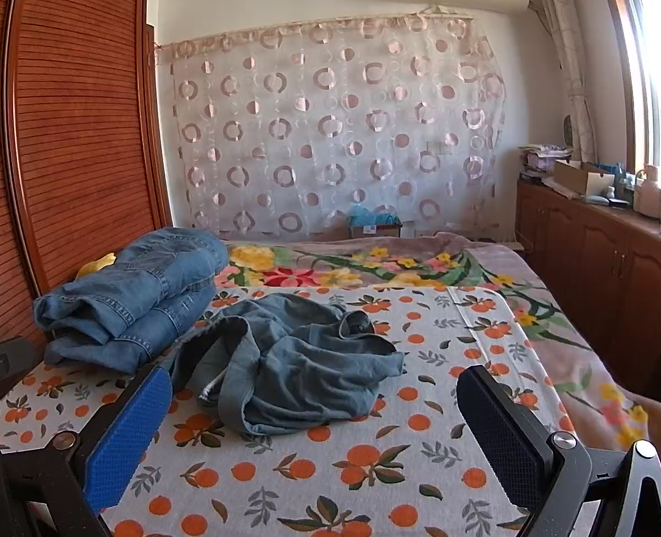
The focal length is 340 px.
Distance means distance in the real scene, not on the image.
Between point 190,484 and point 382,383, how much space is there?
197mm

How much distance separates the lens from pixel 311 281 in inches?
46.83

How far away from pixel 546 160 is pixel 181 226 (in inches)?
98.60

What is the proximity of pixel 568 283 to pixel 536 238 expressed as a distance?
17.34 inches

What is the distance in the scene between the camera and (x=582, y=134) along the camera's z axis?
1.501 m

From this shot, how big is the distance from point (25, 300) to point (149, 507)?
85.1cm

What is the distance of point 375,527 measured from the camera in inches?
6.81

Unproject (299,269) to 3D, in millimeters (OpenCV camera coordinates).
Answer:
(-117, 2, 1289)

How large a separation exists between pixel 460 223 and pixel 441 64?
1056 millimetres

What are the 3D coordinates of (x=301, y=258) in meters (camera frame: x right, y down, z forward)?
(-0.117, -0.043, 1.396)

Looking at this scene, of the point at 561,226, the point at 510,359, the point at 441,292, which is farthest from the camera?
the point at 561,226

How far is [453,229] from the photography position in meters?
2.134

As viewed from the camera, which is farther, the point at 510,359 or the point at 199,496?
the point at 510,359

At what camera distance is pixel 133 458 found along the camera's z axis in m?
0.070

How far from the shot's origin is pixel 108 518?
15.9 centimetres

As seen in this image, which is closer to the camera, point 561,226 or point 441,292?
point 441,292

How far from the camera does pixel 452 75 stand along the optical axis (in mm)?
1799

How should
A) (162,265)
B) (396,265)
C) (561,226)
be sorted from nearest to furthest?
(162,265), (396,265), (561,226)

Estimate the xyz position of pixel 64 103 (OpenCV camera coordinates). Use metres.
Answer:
(-0.820, -0.518, 0.715)

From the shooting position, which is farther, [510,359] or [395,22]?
[395,22]

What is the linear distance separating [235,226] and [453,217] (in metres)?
1.466

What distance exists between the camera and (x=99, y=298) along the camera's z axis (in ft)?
1.051

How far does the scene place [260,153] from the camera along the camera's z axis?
2086 mm
